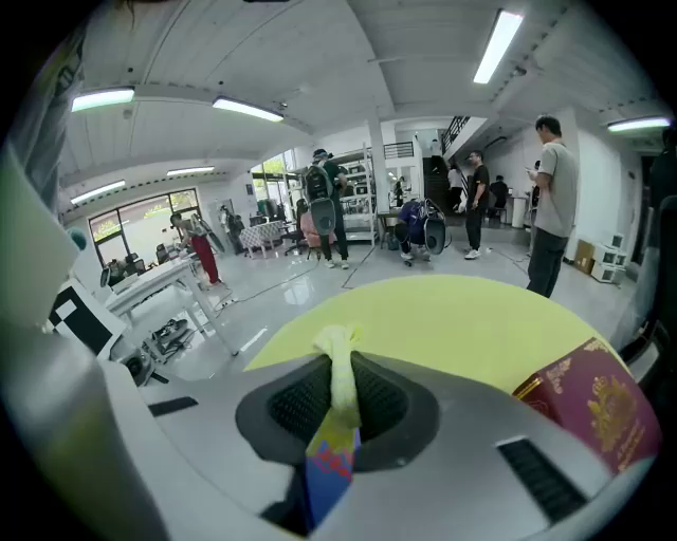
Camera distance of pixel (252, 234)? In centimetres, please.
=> 339.0 centimetres.
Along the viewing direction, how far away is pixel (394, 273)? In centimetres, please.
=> 207.4 centimetres.
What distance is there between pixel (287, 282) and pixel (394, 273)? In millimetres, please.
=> 1490 millimetres.
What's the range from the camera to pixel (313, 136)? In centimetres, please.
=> 325.5 centimetres.
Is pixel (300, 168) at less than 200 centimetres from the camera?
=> Nope.
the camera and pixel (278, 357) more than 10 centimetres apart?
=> Yep.
